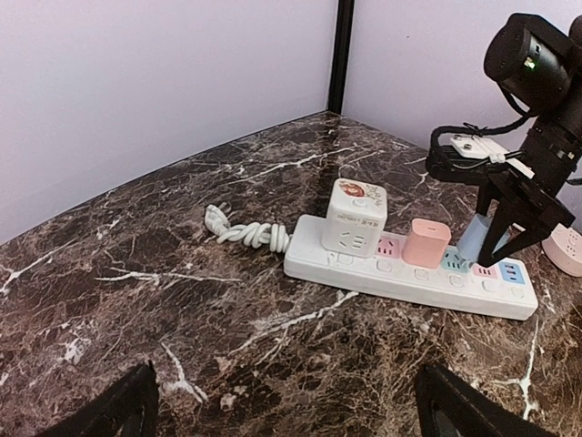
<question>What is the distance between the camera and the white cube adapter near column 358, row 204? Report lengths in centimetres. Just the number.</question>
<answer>28.7</answer>
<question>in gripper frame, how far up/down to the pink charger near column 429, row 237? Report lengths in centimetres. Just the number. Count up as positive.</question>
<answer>-4.4</answer>
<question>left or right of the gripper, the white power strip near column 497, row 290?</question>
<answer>right</answer>
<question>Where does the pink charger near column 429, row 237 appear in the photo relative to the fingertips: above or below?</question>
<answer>above</answer>
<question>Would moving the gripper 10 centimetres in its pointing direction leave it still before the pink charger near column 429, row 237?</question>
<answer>yes</answer>
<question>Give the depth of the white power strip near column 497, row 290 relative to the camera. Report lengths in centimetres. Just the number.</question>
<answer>28.0</answer>
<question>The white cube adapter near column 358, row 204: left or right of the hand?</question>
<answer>right</answer>
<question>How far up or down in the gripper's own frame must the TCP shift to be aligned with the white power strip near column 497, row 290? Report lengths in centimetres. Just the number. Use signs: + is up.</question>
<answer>-9.8</answer>
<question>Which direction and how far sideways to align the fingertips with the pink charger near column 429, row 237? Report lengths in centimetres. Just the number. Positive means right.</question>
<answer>14.0</answer>
